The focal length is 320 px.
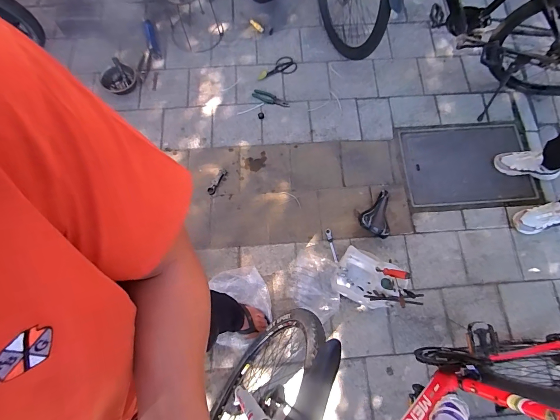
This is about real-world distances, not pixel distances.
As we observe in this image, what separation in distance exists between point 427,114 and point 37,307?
1.709m

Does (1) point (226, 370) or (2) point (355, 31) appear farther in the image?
(2) point (355, 31)

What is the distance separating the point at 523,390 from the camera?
766 millimetres

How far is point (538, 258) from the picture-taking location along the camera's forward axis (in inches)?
50.95

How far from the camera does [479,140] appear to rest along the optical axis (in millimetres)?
1508

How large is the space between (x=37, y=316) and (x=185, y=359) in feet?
0.603

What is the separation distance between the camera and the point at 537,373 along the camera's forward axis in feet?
3.081

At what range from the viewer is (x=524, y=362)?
987 millimetres

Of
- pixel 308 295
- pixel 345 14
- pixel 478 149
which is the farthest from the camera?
pixel 345 14

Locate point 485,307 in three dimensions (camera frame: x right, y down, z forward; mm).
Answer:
(845, 401, 1240)

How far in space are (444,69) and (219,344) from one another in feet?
5.652

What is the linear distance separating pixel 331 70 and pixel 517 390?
152.1cm

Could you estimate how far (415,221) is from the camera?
1.406 m

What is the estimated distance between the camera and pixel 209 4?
1.818m

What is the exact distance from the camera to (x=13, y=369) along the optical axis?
0.189m

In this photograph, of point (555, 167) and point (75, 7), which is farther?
point (75, 7)

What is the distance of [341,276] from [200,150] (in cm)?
90.5

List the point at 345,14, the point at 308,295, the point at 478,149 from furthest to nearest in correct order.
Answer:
the point at 345,14 → the point at 478,149 → the point at 308,295

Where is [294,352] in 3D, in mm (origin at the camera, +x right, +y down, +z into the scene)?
(62, 574, 1267)

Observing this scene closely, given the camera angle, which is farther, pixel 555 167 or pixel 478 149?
pixel 478 149

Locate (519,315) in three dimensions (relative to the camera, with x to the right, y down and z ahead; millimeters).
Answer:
(966, 426, 1210)

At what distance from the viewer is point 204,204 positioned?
1.480m

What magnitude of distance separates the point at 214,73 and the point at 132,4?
0.700m
